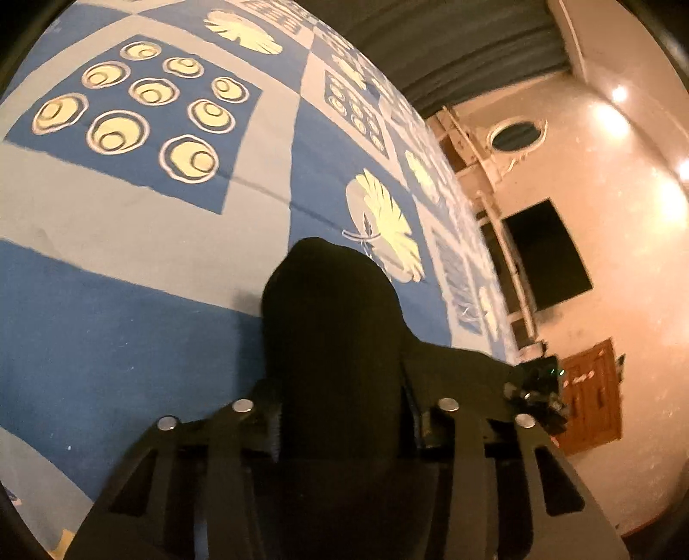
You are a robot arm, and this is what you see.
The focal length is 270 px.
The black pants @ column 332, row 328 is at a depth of 10 cm.
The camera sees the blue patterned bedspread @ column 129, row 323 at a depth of 7 cm.
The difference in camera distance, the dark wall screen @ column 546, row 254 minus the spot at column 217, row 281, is 144 cm.
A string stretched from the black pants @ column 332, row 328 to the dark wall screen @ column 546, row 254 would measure 210 cm.
